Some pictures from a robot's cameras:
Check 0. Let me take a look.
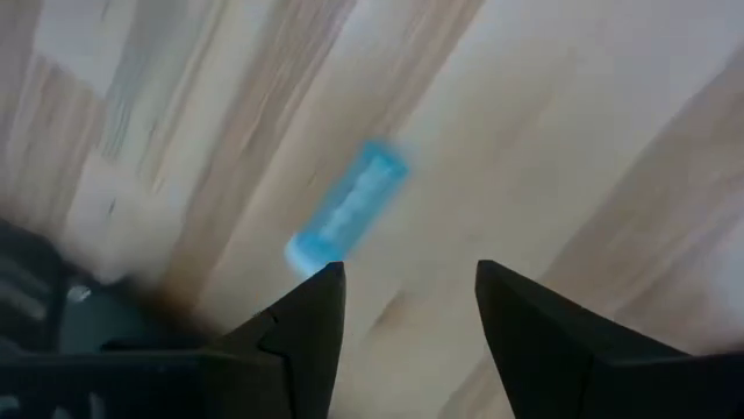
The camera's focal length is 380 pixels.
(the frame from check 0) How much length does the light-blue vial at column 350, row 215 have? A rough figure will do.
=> About 0.08 metres.
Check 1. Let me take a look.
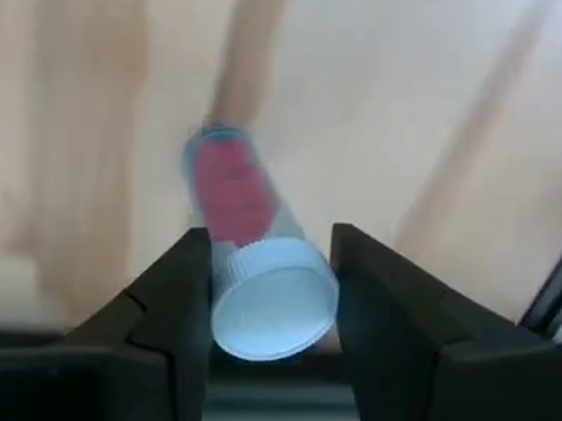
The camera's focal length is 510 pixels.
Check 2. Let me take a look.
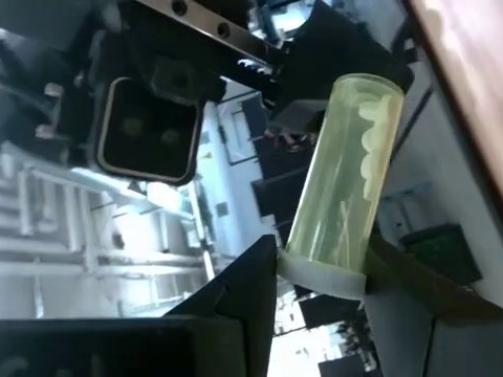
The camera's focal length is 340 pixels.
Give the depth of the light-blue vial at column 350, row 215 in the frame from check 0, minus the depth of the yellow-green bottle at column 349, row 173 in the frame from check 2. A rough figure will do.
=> 0.08 metres.
